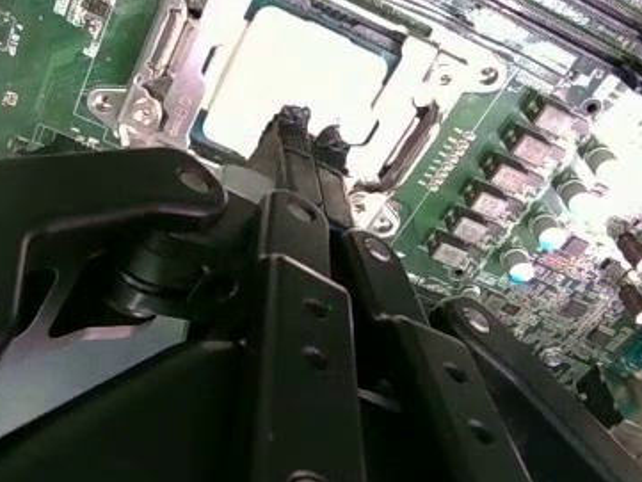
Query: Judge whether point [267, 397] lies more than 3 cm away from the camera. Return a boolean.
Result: true
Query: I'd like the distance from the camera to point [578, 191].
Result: The depth is 21.5 cm.
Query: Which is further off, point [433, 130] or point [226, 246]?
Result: Point [433, 130] is the more distant one.
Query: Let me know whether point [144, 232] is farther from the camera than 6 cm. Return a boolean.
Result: true
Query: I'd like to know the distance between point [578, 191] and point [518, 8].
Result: Around 5.9 cm.
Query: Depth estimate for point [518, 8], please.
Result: The camera is 18.7 cm from point [518, 8].
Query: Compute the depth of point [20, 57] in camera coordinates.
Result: The depth is 19.0 cm.
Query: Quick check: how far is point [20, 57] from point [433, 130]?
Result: approx 11.9 cm
